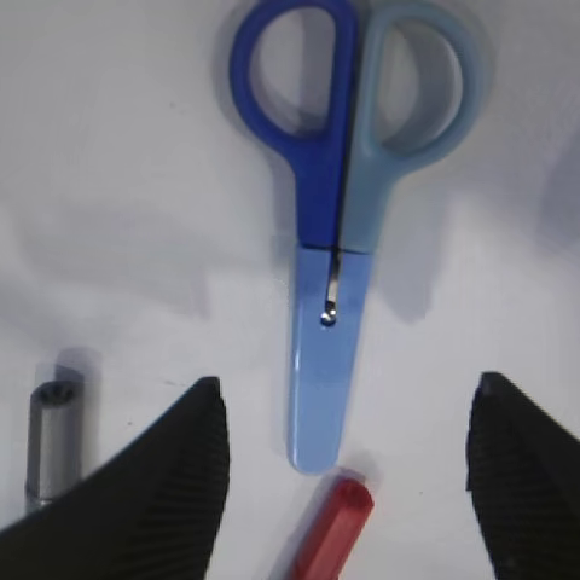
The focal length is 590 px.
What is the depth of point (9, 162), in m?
0.138
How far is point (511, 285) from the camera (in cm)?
14.8
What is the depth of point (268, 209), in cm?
14.1
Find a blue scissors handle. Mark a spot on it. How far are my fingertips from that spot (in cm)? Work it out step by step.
Where the fingertips would meet: pixel (344, 391), depth ≈ 12.1 cm
Blue scissors handle: pixel (314, 156), depth ≈ 13.0 cm
Ahead = object depth - fingertip depth = 13.0 - 12.1 = 0.9 cm
Right of the fingertips ≈ -0.7 cm
Down from the fingertips ≈ -5.0 cm
Straight-line distance = √(ahead² + right² + down²) = √(0.9² + (-0.7)² + (-5.0)²) = 5.1 cm
